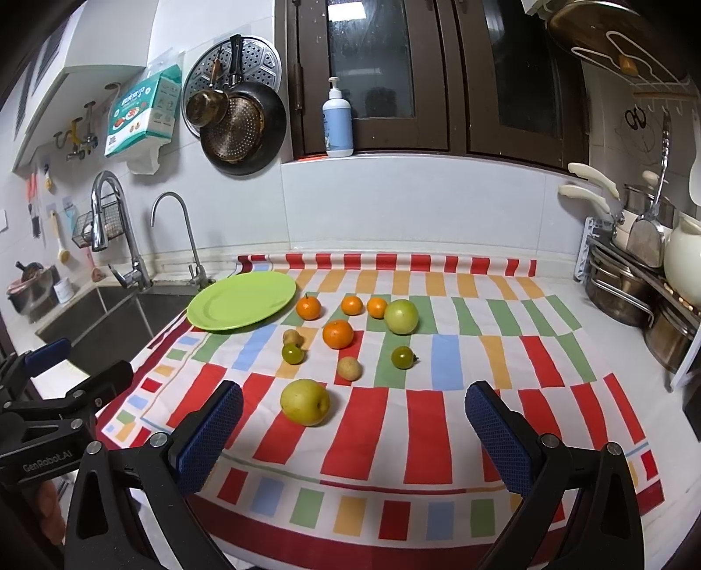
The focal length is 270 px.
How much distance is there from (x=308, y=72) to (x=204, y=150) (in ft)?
1.007

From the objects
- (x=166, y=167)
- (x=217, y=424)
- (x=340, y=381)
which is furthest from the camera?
(x=166, y=167)

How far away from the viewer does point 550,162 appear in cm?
46.3

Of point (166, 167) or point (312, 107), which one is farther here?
point (166, 167)

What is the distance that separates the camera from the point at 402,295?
0.490m

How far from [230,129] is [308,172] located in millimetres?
208

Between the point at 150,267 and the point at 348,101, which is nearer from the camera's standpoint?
the point at 348,101

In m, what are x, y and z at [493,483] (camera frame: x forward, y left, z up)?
(0.180, -0.125, -0.164)

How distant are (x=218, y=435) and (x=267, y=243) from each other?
60.6 cm

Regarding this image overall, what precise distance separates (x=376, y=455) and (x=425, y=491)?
0.196 ft

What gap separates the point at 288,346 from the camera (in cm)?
33.9

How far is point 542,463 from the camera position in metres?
0.053

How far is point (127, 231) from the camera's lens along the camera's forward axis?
556 millimetres

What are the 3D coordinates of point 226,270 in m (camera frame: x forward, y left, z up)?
(0.659, 0.341, 0.083)

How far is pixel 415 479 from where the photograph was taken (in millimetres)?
199

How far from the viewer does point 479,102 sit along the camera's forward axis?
43.7cm

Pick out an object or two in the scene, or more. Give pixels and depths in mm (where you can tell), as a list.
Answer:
- white kettle (684, 259)
- yellow pear (305, 402): 244 mm
- green apple (401, 317): 369 mm
- empty green plate (241, 301): 497 mm
- pot rack (648, 276)

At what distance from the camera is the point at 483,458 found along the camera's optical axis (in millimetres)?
205
